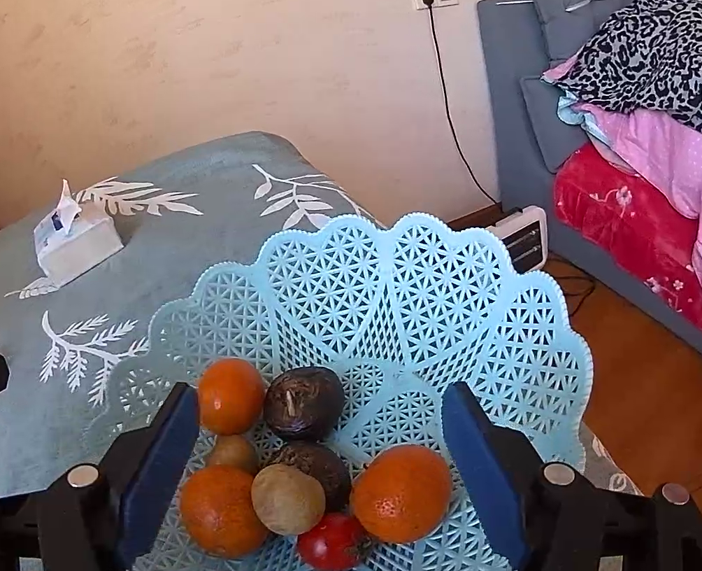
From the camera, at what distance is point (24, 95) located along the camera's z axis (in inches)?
33.79

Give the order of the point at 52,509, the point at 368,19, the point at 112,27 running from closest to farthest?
the point at 52,509
the point at 112,27
the point at 368,19

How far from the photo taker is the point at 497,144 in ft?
4.895

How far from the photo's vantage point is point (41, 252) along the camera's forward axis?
1.188 ft

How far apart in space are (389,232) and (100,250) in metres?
0.337

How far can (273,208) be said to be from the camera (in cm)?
41.4

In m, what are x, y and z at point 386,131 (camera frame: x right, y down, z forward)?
(0.122, -0.504, 1.353)

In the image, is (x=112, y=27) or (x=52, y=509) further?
(x=112, y=27)

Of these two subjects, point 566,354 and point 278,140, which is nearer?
point 566,354

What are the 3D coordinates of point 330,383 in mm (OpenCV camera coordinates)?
(-9, 46, 200)

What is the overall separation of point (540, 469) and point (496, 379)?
0.343 feet

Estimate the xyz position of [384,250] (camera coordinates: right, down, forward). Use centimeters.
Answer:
(1.8, -1.9, 23.3)

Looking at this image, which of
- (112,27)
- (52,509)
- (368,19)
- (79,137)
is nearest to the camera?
(52,509)

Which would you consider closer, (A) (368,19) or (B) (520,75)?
(A) (368,19)

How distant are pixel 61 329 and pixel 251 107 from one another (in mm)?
1004

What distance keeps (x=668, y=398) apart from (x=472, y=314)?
1087 mm

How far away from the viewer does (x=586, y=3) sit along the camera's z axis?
107.5 cm

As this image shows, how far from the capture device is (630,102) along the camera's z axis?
3.084 feet

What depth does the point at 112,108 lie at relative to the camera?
39.12 inches

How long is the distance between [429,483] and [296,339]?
0.418 ft

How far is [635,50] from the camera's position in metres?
0.973

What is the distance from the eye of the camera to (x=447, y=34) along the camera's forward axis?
1.256m

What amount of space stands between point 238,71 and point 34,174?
0.678 metres
